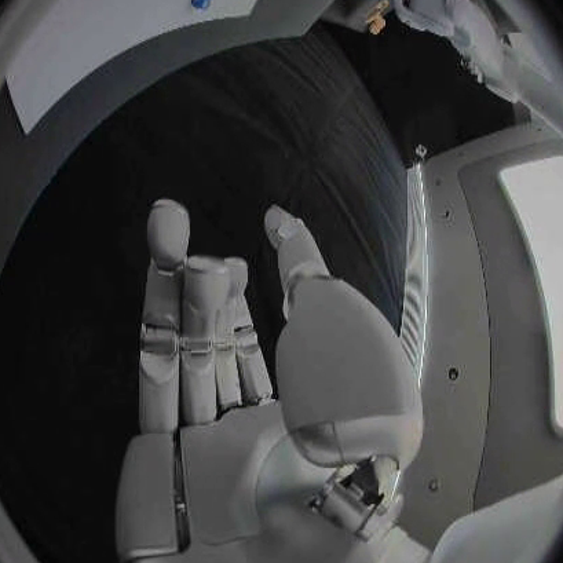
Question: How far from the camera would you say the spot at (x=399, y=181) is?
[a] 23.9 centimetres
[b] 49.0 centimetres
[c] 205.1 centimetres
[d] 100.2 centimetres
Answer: [c]

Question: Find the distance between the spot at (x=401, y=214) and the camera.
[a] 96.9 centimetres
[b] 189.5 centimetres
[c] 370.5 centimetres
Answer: [b]

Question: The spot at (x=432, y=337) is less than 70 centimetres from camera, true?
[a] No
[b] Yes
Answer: [a]

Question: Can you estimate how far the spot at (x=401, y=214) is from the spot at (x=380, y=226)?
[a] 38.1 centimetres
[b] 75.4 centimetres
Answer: [b]

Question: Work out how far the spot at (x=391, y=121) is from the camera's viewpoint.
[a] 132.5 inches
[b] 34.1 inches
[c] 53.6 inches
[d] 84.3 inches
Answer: [d]

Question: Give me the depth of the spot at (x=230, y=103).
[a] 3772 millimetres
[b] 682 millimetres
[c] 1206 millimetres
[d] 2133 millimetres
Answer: [b]

